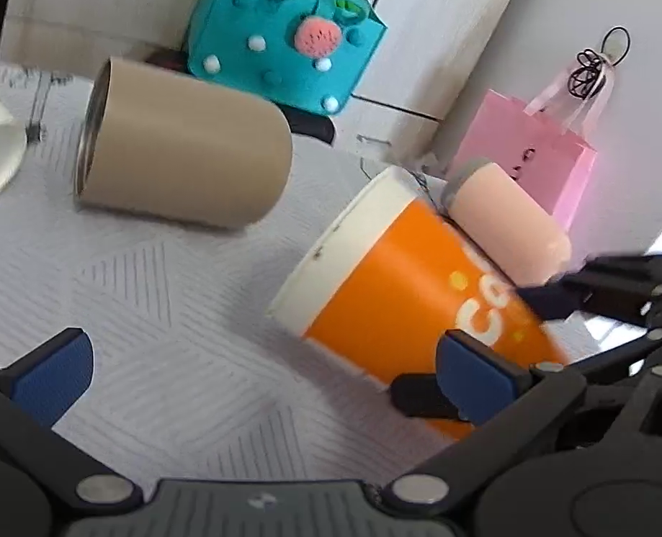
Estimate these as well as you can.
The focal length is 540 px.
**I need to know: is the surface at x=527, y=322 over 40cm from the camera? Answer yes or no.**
no

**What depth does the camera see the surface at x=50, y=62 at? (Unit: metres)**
0.832m

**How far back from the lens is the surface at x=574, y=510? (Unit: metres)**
0.054m

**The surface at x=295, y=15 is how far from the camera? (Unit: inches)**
29.8in

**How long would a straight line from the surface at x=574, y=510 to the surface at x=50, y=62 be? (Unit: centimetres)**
102.6cm

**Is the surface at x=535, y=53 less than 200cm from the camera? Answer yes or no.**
yes

